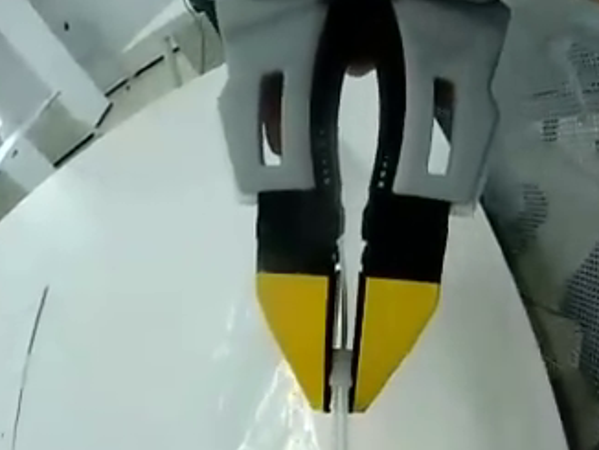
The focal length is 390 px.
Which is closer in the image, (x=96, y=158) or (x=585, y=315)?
(x=585, y=315)

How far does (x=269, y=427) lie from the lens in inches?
9.28

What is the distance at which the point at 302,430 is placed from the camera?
0.225 meters

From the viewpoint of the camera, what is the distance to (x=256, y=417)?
0.244 meters

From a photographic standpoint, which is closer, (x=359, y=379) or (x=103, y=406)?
(x=359, y=379)

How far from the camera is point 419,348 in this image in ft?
0.749

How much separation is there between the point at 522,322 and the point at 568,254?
0.188ft

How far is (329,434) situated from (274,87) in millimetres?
202

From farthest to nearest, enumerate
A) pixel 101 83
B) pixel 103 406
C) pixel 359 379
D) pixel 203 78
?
1. pixel 101 83
2. pixel 203 78
3. pixel 103 406
4. pixel 359 379

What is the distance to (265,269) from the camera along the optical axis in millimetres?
115

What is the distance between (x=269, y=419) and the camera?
0.784 feet

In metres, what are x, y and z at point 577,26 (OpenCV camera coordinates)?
(0.168, -0.140, 0.177)

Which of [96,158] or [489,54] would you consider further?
[96,158]

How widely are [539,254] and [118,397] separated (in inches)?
14.84

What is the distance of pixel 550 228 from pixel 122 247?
1.516 feet

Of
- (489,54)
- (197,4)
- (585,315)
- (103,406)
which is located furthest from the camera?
(197,4)

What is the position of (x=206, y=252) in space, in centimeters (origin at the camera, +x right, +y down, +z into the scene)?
(-9.2, 2.5, 37.7)

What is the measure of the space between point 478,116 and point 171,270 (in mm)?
347

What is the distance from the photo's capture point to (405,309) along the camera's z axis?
108 millimetres

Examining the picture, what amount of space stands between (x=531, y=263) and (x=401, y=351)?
0.192 metres

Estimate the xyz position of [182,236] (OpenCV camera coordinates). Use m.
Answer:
(-0.127, 0.009, 0.412)

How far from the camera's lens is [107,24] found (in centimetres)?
380.0

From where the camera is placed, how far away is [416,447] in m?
0.189
